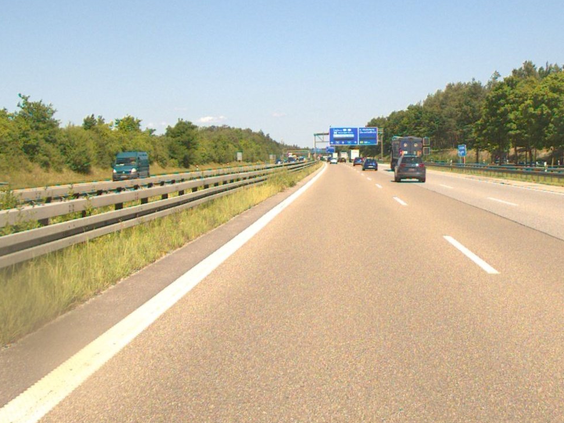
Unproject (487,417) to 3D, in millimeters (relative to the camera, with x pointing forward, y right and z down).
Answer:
(5523, 1214, 1158)

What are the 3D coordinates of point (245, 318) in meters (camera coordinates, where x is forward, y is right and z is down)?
(8.93, -0.33, 0.95)

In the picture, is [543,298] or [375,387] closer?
[375,387]

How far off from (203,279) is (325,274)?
1556 millimetres

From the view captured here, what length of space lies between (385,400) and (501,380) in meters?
0.99

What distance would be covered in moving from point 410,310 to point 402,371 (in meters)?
2.67

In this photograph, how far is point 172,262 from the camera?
13553 millimetres

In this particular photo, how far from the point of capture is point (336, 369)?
680 centimetres

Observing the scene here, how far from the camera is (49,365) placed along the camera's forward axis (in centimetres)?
704

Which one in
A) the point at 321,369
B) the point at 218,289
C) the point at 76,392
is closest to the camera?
the point at 76,392

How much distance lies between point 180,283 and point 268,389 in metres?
5.19

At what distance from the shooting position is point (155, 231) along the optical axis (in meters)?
15.0

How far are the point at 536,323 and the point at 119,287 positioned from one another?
16.1ft

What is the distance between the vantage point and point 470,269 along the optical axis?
12.5m

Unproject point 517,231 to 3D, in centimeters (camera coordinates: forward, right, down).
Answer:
(1862, 474, 39)

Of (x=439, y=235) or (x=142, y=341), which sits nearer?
(x=142, y=341)

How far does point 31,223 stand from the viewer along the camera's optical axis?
10.9m

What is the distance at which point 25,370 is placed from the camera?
684 cm

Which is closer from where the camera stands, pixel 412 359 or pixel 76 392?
pixel 76 392

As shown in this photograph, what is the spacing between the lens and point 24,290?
8752 mm

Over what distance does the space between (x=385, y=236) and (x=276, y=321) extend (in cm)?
913

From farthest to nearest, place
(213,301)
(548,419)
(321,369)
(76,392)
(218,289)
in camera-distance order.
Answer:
(218,289) > (213,301) > (321,369) > (76,392) > (548,419)

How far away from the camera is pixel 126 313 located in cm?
924
